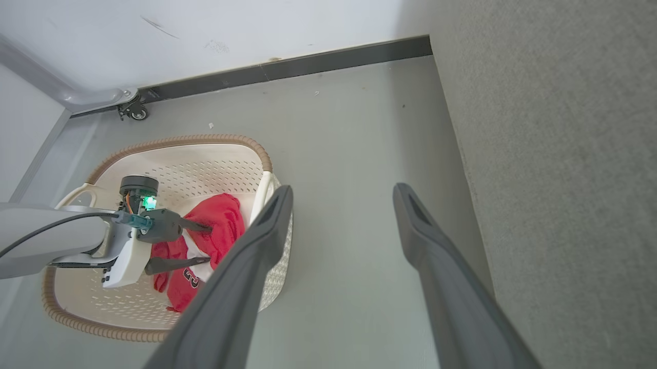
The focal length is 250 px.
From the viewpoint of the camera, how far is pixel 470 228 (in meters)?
0.36

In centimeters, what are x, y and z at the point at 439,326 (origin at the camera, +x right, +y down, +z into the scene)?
(2.8, 3.6, 6.3)

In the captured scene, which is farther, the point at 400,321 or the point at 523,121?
the point at 400,321

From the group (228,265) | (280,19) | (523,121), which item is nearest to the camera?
(228,265)

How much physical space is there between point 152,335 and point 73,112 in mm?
636

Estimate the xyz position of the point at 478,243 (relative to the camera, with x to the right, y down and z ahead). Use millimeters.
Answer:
(206, 83, 346)

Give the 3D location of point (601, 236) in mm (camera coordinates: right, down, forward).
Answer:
(122, 24, 107)

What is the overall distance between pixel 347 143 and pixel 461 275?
1.344 ft

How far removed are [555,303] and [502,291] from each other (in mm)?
72

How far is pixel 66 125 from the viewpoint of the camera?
0.58 m

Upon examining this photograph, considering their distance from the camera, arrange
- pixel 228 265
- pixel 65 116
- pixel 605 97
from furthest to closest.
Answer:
pixel 65 116
pixel 605 97
pixel 228 265

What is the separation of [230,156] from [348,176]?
191 millimetres

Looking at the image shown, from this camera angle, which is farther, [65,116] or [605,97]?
[65,116]

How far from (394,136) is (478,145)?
23.0 centimetres

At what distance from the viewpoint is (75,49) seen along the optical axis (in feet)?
1.64

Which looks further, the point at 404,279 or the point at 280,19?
the point at 280,19

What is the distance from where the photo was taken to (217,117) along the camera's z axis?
56.5cm

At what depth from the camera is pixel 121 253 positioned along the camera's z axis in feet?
0.82

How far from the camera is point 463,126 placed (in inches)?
10.29

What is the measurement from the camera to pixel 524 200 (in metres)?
0.16

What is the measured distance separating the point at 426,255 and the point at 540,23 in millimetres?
160

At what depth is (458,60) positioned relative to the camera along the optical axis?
0.845ft

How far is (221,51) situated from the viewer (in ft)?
1.69
